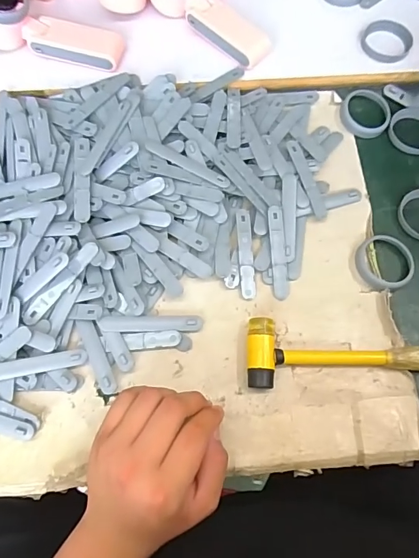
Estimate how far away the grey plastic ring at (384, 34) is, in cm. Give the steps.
Edge pixels: (360, 41), (413, 41)
True size: about 6.3 cm
Apparent size = 413 - 360 = 53 px
Focal length: about 410 px
Distance from the camera = focal length * true size / apparent size = 410 * 6.3 / 53 = 48.7 cm
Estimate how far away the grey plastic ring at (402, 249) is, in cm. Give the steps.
Edge pixels: (354, 263), (414, 263)
True size: about 6.1 cm
Apparent size = 414 - 354 = 60 px
Distance from the camera = focal length * true size / apparent size = 410 * 6.1 / 60 = 41.7 cm
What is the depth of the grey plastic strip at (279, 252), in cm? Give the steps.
Edge pixels: (275, 205), (281, 300)
True size: about 9.5 cm
Apparent size = sqrt((281 - 275)^2 + (300 - 205)^2) = 95 px
Distance from the camera = focal length * true size / apparent size = 410 * 9.5 / 95 = 41.0 cm
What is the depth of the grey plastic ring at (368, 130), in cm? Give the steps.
Edge pixels: (339, 114), (390, 114)
True size: about 5.9 cm
Apparent size = 390 - 339 = 51 px
Distance from the camera = focal length * true size / apparent size = 410 * 5.9 / 51 = 47.4 cm
